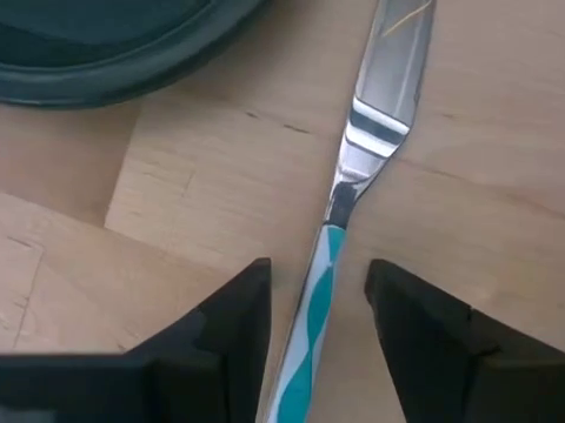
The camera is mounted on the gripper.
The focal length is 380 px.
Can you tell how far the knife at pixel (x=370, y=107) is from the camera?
10.4 cm.
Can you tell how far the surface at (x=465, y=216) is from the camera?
10.4 cm.
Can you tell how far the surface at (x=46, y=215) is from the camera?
11.0 cm.
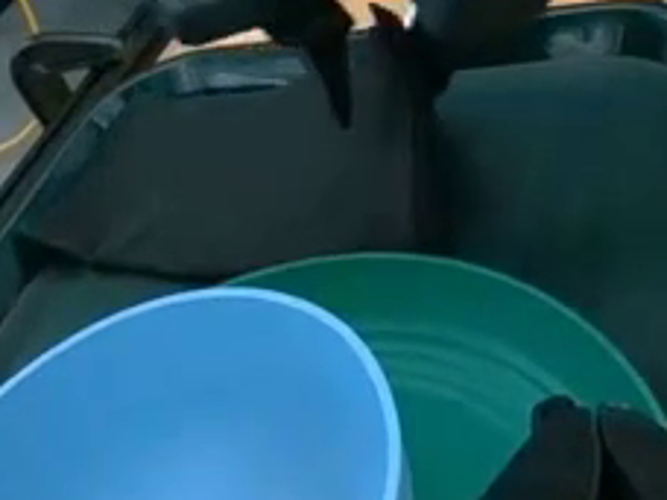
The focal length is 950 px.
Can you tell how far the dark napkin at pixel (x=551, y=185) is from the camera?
41.4 cm.
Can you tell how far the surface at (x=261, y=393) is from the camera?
31.0 cm.
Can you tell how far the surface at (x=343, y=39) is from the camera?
35.2 cm.
